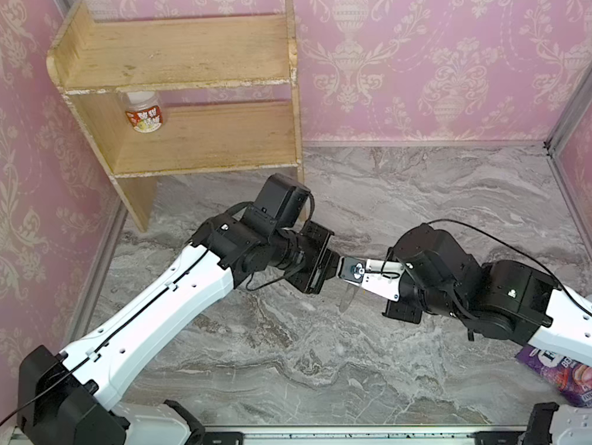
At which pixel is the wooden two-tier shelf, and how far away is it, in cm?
(192, 95), 115.7 cm
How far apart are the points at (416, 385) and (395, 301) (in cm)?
31.2
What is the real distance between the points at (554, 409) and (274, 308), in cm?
53.1
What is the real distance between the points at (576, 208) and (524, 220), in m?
0.195
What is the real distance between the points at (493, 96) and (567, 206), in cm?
33.8
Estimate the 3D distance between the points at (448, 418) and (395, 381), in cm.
10.9
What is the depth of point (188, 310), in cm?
48.4
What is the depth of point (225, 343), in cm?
87.8
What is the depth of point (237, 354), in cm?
86.5
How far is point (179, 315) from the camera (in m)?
0.475
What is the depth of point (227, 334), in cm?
88.8
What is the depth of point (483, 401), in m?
0.805
